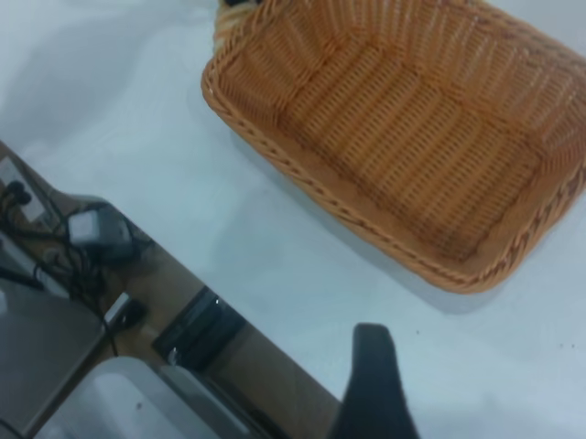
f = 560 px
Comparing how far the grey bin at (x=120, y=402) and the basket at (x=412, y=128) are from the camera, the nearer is the basket.
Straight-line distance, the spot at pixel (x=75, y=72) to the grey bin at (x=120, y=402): 46.6 centimetres.
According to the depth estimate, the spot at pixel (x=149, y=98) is 58.0 centimetres from the camera.
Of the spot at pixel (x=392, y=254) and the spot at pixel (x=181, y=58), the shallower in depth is the spot at pixel (x=392, y=254).
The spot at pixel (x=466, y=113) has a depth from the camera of 49.7 centimetres.
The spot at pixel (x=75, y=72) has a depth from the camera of 60.9 centimetres.
